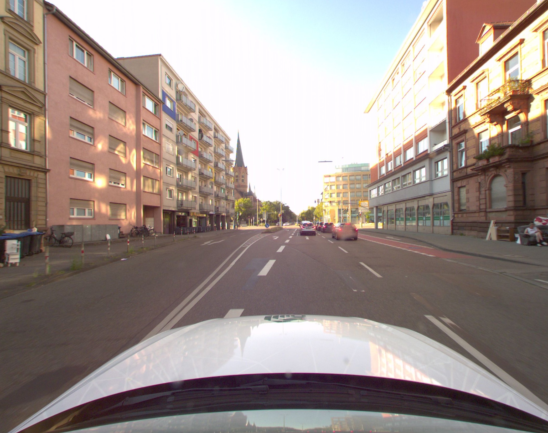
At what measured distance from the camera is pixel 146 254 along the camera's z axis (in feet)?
46.6

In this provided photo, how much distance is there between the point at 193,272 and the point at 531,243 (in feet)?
53.6

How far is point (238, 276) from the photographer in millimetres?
7169

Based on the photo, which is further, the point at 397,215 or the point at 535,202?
the point at 397,215

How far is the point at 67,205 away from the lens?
18171 mm

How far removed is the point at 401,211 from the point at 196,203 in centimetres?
3002

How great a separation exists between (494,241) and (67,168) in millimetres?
28051

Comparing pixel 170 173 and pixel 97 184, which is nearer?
pixel 97 184

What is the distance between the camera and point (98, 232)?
1964 cm

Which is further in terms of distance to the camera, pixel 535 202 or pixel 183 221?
pixel 183 221

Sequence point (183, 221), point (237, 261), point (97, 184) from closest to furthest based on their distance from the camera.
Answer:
1. point (237, 261)
2. point (97, 184)
3. point (183, 221)

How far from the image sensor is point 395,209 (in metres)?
35.9

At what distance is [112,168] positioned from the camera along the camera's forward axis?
74.3 ft

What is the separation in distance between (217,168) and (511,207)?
142 ft

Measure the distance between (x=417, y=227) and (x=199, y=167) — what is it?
33.9 m

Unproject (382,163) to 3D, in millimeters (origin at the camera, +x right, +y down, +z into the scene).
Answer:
(17900, -8650, 41453)

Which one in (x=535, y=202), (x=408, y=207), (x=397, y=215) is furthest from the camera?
(x=397, y=215)

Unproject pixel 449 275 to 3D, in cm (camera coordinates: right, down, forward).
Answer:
(486, 161, 690)

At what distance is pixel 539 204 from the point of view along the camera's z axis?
563 inches

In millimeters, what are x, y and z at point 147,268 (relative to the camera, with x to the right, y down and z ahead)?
(-4589, 1866, 9379)

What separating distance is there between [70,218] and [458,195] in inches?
1207

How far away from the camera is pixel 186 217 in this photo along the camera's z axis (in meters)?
37.3

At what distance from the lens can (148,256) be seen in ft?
42.2
